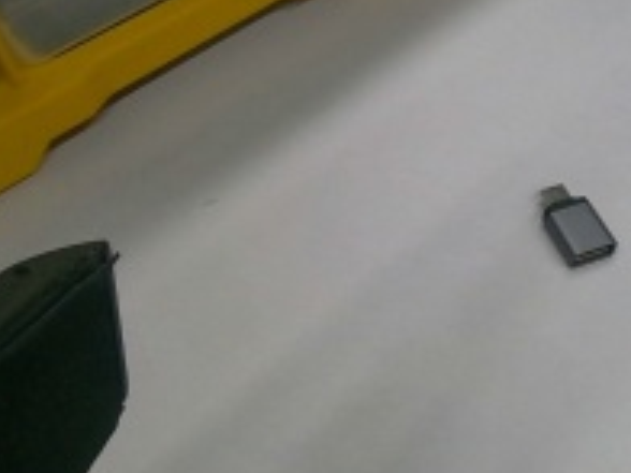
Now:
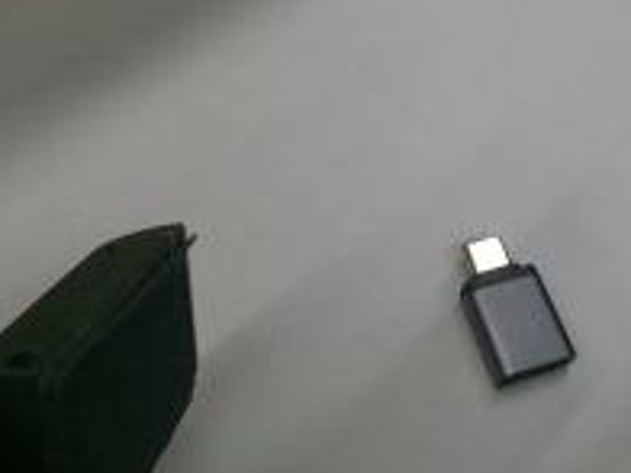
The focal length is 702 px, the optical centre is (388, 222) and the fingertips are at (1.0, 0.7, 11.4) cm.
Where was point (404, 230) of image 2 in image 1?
[500, 185]
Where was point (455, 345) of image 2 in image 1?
[542, 246]
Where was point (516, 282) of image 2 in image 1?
[575, 207]
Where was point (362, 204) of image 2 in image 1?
[474, 172]
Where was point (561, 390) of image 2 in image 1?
[611, 267]
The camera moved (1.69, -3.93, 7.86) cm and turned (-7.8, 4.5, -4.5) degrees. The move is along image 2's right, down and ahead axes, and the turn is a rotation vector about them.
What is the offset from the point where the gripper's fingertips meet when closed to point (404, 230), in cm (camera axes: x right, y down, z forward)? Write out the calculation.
In image 1: (500, 185)
Lens distortion: small
With the camera's turn undone = (500, 185) rotated by (7.8, -4.5, 4.5) degrees = (452, 96)
Shift in y = 96 - 230 = -134 px
Pixels from centre = 96 - 222 = -126 px
Depth = (focal length * move down - pixels from centre * move ahead) / shift = (702 * (-3.93) - (-126) * 7.86) / (-134) = (-2758.86 - (-990.36)) / (-134) = -1768.5 / (-134) = 13.2 cm
Right of the camera = (x - centre x) * depth / focal length = (404 - 388) * 13.2 / 702 = 0.3 cm
Down from the camera = (y - centre y) * depth / focal length = (230 - 222) * 13.2 / 702 = 0.2 cm
From the fingertips = (right, down, depth) - fingertips = (0.3, 0.2, 13.2) - (1.0, 0.7, 11.4) = (-0.7, -0.5, 1.8) cm
Would closing now pinch that exact spot? no
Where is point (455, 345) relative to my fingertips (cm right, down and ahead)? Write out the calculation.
In image 1: (542, 246)
Lens distortion: small
With the camera's turn undone = (542, 246) rotated by (7.8, -4.5, 4.5) degrees = (487, 160)
Shift in y = 160 - 345 = -185 px
Pixels from centre = 160 - 222 = -62 px
Depth = (focal length * move down - pixels from centre * move ahead) / shift = (702 * (-3.93) - (-62) * 7.86) / (-185) = (-2758.86 - (-487.32)) / (-185) = -2271.54 / (-185) = 12.3 cm
Right of the camera = (x - centre x) * depth / focal length = (455 - 388) * 12.3 / 702 = 1.2 cm
Down from the camera = (y - centre y) * depth / focal length = (345 - 222) * 12.3 / 702 = 2.2 cm
From the fingertips = (right, down, depth) - fingertips = (1.2, 2.2, 12.3) - (1.0, 0.7, 11.4) = (0.2, 1.5, 0.9) cm
Would closing now pinch that exact spot? maybe
